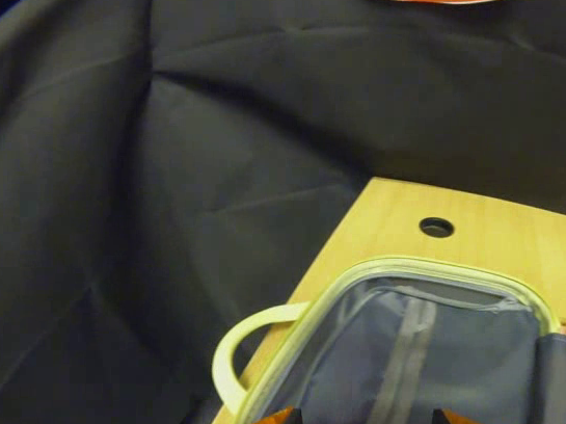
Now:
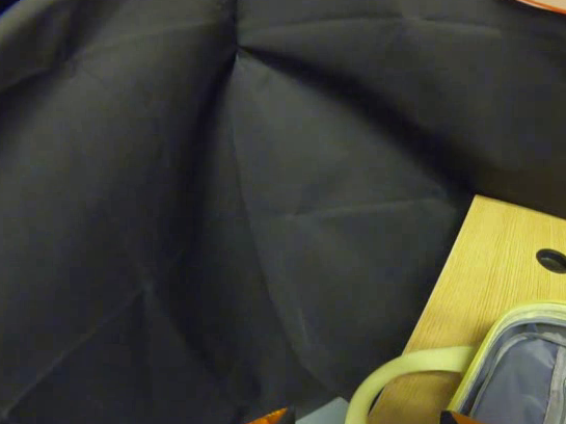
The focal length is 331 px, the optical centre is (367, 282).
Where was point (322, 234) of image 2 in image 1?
[238, 225]
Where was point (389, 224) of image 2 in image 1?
[296, 212]
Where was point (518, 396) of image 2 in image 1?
[367, 343]
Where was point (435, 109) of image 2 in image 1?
[317, 106]
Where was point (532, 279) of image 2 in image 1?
[409, 244]
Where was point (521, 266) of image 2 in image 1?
[401, 234]
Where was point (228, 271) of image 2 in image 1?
[163, 265]
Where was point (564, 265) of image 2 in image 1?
[448, 230]
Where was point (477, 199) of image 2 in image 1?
[373, 180]
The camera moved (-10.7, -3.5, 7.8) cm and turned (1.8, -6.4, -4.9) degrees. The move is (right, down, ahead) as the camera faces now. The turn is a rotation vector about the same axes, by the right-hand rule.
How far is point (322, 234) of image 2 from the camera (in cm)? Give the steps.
In image 1: (238, 225)
Lens distortion: too large to triangulate
Depth ≈ 65.8 cm
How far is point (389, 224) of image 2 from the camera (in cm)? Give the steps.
In image 1: (296, 212)
Lens distortion: too large to triangulate
Depth ≈ 66.0 cm
